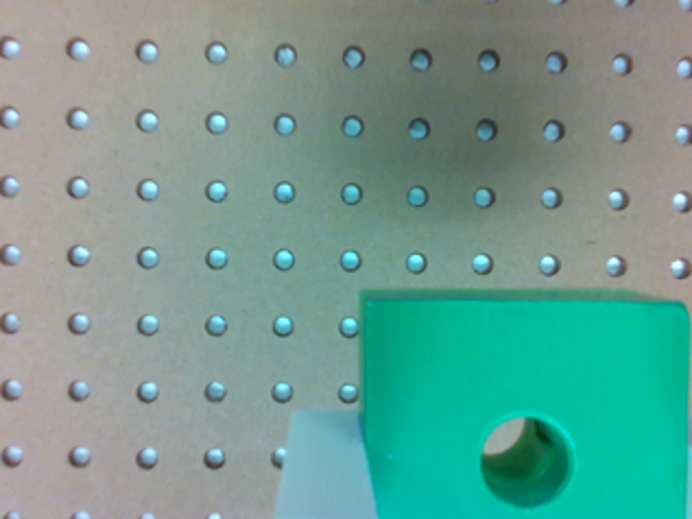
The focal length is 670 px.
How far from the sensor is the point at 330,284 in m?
0.254

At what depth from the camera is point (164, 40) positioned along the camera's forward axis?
24.8 centimetres

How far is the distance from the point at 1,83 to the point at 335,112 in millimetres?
123

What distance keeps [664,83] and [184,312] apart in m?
0.200

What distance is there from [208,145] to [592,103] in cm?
14.5

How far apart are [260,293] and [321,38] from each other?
98mm

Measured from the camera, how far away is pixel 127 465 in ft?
0.839

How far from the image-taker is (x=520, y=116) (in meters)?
0.252

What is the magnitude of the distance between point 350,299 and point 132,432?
0.317 ft

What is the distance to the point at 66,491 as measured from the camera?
256 millimetres

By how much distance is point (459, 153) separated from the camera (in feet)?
0.828

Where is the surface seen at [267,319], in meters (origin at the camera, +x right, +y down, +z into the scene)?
(-0.030, 0.023, 0.254)

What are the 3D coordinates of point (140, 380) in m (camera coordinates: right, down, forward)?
(-0.077, 0.046, 0.254)

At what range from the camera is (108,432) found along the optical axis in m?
0.255

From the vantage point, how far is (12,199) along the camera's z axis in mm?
250

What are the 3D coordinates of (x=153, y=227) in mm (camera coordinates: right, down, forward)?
(-72, -12, 251)

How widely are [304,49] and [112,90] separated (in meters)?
0.072

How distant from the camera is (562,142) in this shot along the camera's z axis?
25.3cm
